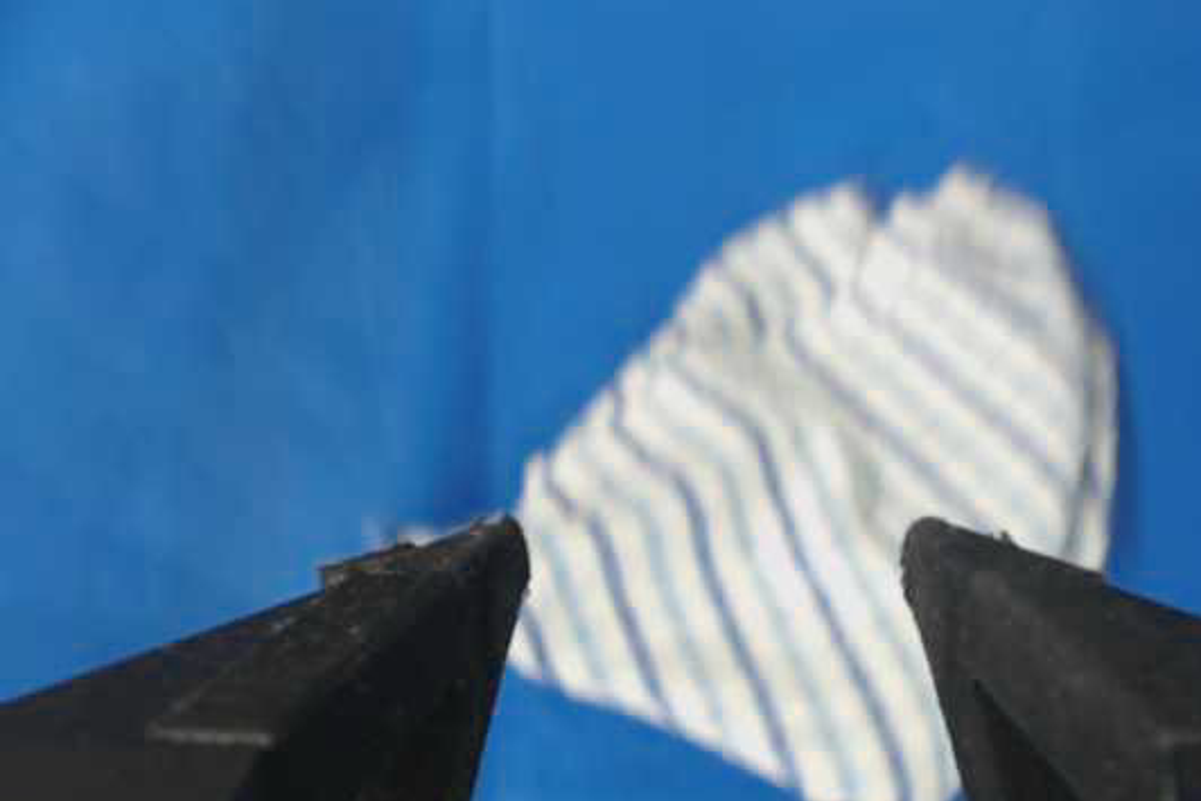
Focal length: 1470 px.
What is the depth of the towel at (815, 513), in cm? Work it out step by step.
Actual size ≈ 20.2 cm
Edge pixels: (676, 732), (1020, 194)
Size in pixels = √((1020 - 676)² + (732 - 194)²) = 639 px
Depth = focal length · actual size / size in pixels = 1470 · 20.2 / 639 = 46.5 cm
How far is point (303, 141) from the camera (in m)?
0.470
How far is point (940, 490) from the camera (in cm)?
42.5
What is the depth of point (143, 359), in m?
0.448
